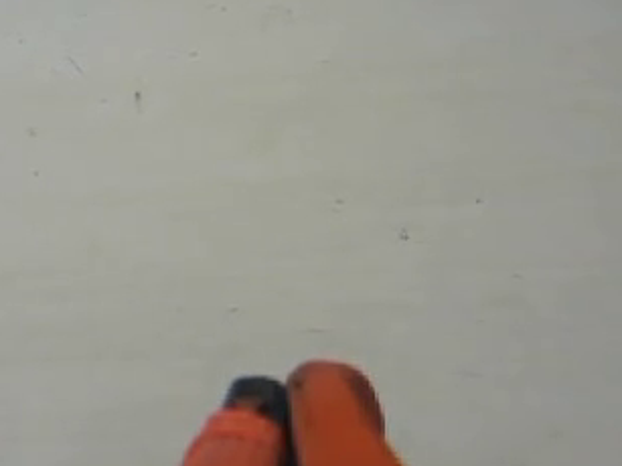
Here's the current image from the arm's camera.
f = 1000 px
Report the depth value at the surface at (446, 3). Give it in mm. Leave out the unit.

594

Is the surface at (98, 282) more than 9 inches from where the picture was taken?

yes

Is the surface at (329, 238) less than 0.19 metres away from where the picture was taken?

no

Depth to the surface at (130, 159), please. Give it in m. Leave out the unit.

0.484

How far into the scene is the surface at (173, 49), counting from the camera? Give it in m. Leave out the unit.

0.572

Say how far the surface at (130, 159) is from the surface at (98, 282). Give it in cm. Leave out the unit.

9.2

